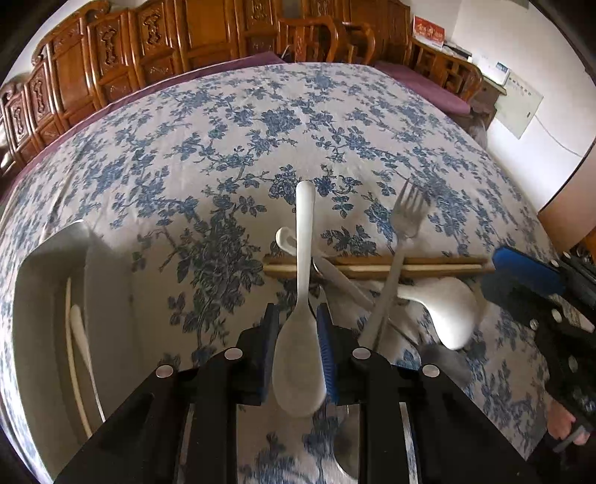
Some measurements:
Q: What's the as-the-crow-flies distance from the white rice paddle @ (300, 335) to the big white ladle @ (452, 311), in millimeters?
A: ~105mm
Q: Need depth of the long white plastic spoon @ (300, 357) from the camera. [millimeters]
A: I'd say 122mm.
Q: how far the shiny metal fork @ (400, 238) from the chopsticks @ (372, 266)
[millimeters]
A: Around 45mm, point to point.
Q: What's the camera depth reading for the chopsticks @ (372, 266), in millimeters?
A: The depth is 154mm.
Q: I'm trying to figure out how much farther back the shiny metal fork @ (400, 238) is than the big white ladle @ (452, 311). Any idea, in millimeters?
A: Something like 49mm.
